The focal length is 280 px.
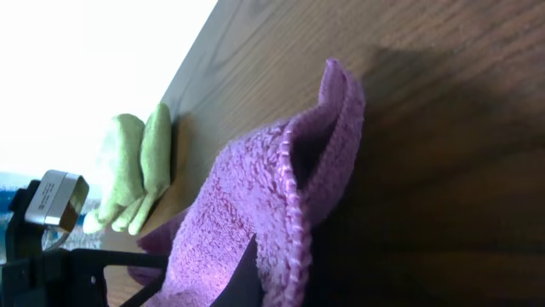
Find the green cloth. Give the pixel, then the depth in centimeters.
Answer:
(136, 162), 33.2 centimeters

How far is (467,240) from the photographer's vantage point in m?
0.077

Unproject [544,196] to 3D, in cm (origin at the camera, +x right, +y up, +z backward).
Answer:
(6.6, -1.1, -6.6)

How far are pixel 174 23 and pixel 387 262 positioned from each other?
1.432ft

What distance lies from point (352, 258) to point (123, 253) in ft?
0.638

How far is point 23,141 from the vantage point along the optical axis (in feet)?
2.015

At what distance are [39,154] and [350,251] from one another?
0.809m

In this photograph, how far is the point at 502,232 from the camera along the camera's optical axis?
7.1cm

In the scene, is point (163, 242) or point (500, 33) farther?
point (163, 242)

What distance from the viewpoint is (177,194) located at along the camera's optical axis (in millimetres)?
301

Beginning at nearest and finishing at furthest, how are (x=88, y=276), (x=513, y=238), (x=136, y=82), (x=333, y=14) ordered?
(x=513, y=238), (x=333, y=14), (x=88, y=276), (x=136, y=82)

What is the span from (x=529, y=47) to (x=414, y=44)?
0.035 meters

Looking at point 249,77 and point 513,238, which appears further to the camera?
point 249,77

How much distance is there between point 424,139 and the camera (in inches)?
3.65

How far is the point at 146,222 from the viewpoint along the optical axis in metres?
0.386

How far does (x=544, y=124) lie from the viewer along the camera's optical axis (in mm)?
69

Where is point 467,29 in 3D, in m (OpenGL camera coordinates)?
(0.064, 0.040, -0.089)

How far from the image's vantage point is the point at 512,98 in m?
0.075
